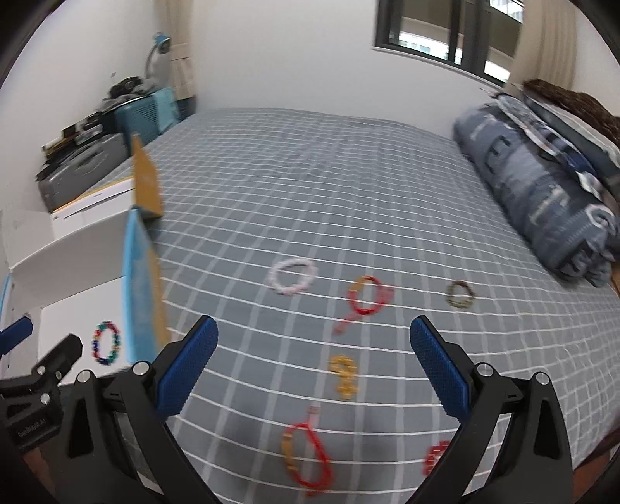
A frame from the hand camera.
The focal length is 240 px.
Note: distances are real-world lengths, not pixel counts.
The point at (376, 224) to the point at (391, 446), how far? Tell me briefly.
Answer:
I'd say 16.1in.
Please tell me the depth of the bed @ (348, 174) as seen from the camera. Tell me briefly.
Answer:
Looks like 26.4in.
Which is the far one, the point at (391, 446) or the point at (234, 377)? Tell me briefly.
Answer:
The point at (234, 377) is farther.
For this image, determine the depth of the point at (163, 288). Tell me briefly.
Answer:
Looks like 12.4in.
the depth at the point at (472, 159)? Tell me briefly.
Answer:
32.2in.
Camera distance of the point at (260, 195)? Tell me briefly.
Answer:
It's 21.4in away.
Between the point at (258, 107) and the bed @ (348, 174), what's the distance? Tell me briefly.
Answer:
approx 30.1in
